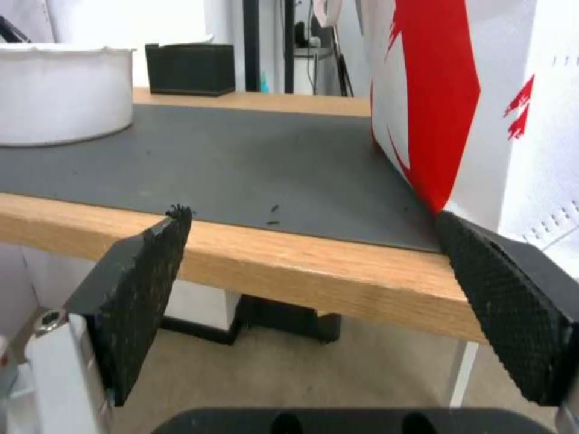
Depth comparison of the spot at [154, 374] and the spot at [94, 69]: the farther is the spot at [154, 374].
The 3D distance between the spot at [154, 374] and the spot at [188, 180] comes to 102 centimeters.
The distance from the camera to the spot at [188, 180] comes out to 33 centimeters.
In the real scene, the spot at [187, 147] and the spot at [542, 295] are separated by 41 centimeters, point to point.
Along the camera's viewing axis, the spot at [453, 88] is 19 centimeters out.
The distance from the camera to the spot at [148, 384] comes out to 109 centimeters.
